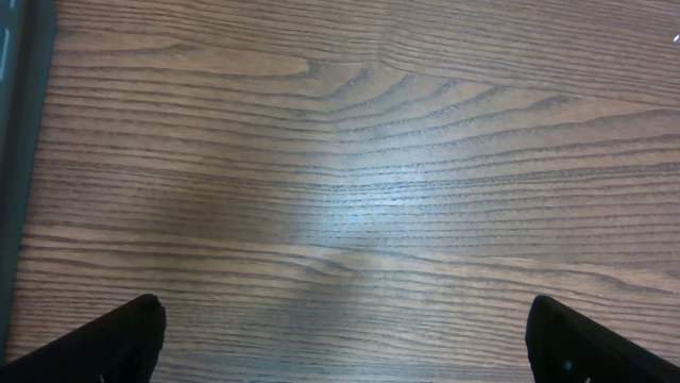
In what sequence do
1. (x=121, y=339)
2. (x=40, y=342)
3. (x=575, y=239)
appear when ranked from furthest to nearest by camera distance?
(x=575, y=239) → (x=40, y=342) → (x=121, y=339)

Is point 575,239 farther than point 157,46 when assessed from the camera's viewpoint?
Yes

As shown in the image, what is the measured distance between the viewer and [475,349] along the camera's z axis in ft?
0.758

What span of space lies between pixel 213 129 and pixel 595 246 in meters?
0.278

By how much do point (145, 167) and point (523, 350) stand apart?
22.1 centimetres

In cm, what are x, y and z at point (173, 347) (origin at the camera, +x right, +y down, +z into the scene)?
(-10.4, 9.5, 21.1)

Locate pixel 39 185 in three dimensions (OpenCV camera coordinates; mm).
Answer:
(-186, -4, 210)

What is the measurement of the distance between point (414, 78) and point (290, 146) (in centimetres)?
9.8

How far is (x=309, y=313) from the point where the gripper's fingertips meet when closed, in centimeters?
13.5

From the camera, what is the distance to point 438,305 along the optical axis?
0.230m

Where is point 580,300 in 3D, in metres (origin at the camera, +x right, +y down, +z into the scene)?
(0.169, 0.076, 0.241)

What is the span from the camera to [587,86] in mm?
252

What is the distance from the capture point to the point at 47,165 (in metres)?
0.211

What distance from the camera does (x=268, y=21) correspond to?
231mm

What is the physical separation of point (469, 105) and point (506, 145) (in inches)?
1.51

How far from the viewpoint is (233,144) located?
223 mm

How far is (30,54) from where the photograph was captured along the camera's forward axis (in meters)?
0.194

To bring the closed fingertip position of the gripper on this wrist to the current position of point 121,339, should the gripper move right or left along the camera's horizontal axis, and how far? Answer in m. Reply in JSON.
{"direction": "left", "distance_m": 0.048}

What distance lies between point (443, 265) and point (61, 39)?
0.287 metres

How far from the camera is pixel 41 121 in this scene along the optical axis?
0.212 m

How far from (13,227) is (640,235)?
1.357ft

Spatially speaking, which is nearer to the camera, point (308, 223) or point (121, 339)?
point (121, 339)

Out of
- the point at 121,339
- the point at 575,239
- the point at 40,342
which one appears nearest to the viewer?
the point at 121,339

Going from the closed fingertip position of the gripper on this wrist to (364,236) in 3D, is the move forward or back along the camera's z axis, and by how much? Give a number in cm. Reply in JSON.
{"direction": "forward", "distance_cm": 13.3}

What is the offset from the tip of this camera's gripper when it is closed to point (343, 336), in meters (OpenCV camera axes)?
(0.002, 0.059, 0.127)

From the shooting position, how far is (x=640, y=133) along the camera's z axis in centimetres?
25.4
